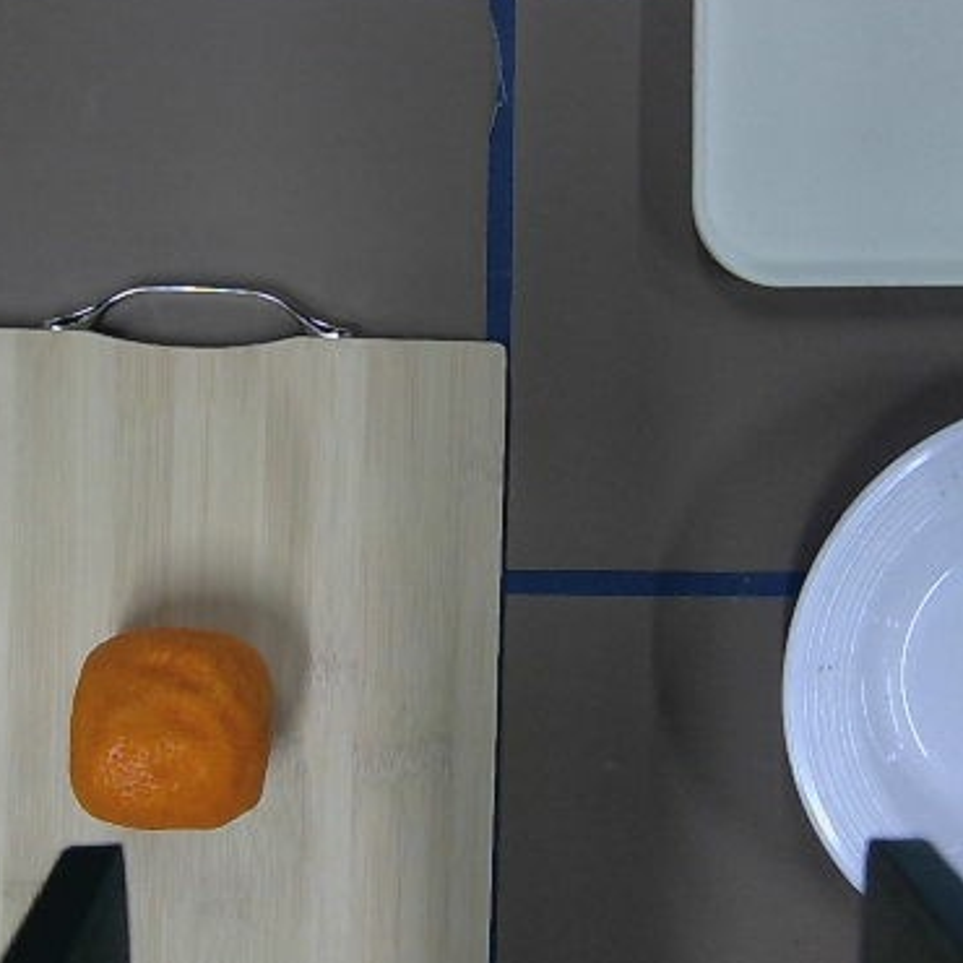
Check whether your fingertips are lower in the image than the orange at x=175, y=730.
Yes

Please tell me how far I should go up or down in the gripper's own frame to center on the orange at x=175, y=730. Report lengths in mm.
64 millimetres down

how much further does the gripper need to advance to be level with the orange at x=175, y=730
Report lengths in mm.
Approximately 234 millimetres

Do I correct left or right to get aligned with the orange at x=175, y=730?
Left

